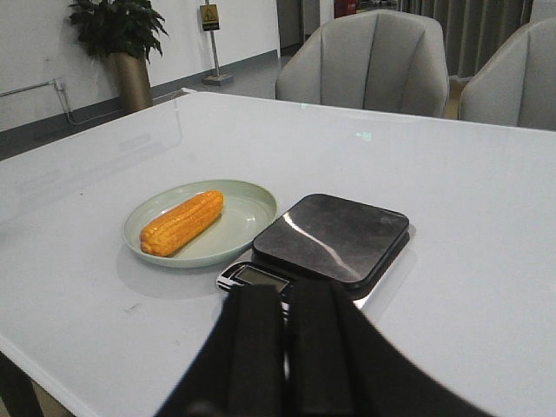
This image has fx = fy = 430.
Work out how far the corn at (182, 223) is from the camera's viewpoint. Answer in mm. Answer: It's roughly 513 mm from the lens.
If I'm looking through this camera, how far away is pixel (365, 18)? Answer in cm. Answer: Its depth is about 121.7 cm.
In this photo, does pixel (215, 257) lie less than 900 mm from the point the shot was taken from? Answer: Yep.
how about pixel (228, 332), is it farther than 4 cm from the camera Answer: Yep.
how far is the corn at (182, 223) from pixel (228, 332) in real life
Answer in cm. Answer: I get 43.3 cm.
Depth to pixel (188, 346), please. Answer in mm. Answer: Somewhere near 395 mm.
